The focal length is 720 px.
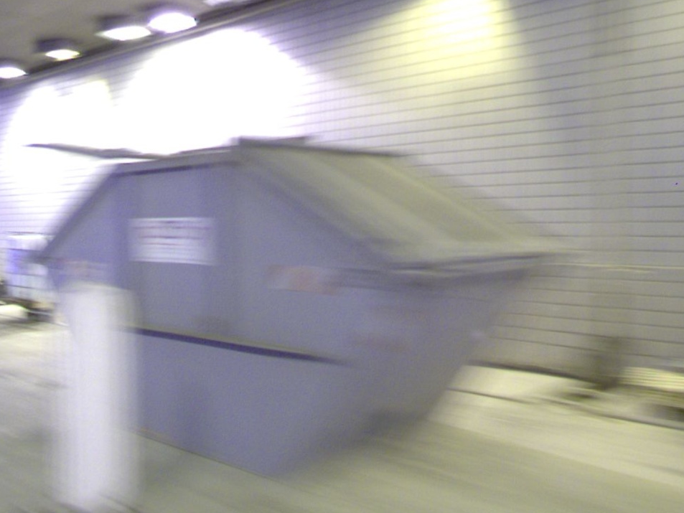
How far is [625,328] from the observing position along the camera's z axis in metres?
6.34

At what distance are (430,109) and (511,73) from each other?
1.00m

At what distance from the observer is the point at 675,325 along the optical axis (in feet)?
19.8

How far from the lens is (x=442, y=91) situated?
7.58 metres

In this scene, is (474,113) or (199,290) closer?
(199,290)

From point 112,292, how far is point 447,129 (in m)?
3.97

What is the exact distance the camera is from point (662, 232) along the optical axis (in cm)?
620

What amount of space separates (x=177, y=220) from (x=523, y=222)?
228 centimetres

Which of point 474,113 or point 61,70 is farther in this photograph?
point 61,70

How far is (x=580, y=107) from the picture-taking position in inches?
260

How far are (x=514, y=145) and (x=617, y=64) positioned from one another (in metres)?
1.20

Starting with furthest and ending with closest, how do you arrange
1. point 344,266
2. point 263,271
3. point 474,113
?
point 474,113, point 263,271, point 344,266

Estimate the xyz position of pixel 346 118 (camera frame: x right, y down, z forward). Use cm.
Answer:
(5, -163, 856)

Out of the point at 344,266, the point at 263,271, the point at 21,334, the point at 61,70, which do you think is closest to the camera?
the point at 344,266

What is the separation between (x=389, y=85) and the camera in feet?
26.6

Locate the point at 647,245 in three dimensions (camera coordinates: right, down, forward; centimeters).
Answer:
(266, -10, 626)

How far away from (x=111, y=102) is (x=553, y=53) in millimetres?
7857

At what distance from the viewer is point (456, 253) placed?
355 cm

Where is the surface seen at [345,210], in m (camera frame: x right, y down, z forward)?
(0.02, -0.23, 3.68)

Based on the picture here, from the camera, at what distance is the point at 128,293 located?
5073 millimetres

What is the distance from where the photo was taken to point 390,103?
8127 millimetres

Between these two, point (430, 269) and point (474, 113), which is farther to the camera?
point (474, 113)

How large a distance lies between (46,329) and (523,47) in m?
7.83
